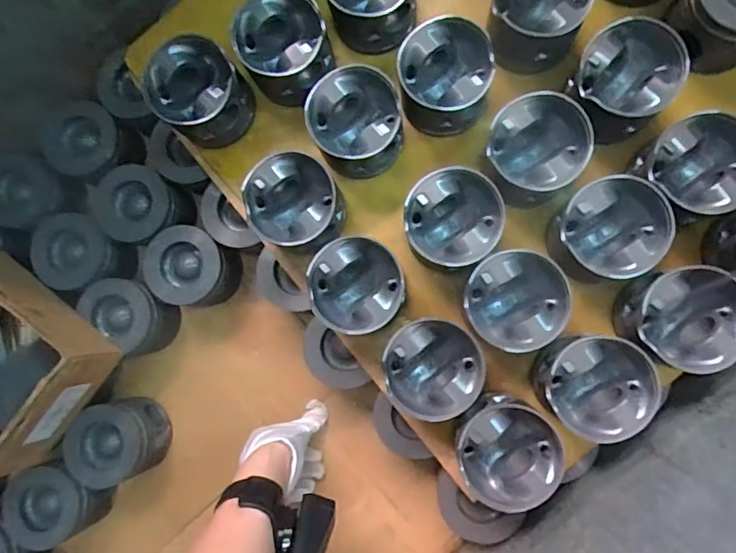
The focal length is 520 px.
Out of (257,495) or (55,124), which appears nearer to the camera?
(257,495)

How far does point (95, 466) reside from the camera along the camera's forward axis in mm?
587

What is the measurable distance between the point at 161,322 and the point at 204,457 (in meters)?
0.176

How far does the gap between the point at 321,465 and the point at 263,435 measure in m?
0.105

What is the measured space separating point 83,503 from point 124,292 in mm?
240

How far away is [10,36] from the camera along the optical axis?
0.524m

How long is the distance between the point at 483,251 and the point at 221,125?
0.295 meters

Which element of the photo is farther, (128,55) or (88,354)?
(128,55)

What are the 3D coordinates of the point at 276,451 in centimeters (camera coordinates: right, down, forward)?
(-8.9, 16.8, 49.8)

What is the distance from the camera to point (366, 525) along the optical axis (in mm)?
599

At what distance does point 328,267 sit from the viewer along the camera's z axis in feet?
1.578

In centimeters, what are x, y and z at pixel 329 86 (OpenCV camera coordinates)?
(-3.7, -18.0, 49.0)

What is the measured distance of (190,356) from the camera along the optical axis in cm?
64.8

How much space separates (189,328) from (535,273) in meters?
0.421

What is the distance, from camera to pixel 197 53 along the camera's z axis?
526 millimetres

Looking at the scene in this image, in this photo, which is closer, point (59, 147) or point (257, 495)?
point (257, 495)

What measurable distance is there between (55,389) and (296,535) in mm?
272

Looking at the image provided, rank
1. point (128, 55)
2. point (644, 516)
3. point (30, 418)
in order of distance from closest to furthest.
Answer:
point (644, 516) → point (30, 418) → point (128, 55)

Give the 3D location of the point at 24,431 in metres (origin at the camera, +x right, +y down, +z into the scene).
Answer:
(-0.331, 0.150, 0.497)

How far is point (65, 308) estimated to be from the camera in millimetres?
583

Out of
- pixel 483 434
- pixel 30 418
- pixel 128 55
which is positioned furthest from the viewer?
pixel 128 55

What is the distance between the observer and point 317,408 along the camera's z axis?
2.014 ft

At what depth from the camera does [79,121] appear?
24.68 inches
